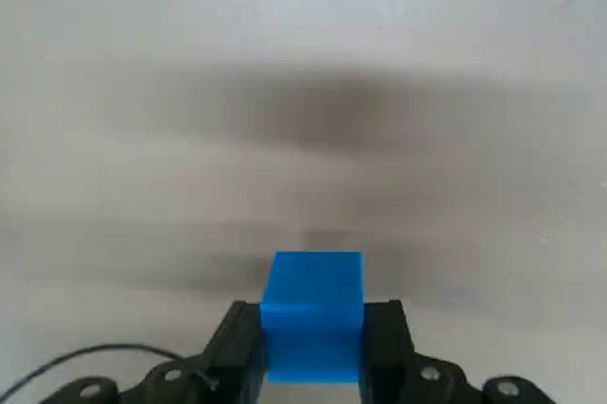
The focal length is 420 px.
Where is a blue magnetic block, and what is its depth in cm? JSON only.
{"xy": [312, 311], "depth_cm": 12.1}
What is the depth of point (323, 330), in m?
0.12
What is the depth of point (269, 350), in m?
0.12
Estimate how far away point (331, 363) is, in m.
0.13
